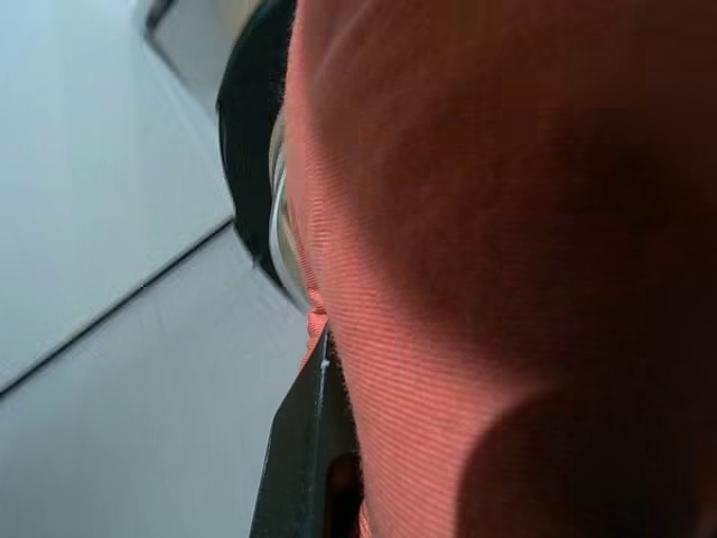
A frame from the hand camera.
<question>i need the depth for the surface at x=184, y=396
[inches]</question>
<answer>44.1 in.</answer>
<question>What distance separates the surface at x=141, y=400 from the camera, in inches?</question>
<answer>47.1 in.</answer>
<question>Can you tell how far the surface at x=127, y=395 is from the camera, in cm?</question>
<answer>125.5 cm.</answer>
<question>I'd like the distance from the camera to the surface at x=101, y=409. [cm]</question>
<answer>126.4 cm.</answer>
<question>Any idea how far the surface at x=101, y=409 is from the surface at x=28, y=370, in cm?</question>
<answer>67.1 cm.</answer>
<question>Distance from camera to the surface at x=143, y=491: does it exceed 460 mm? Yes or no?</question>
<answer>Yes.</answer>
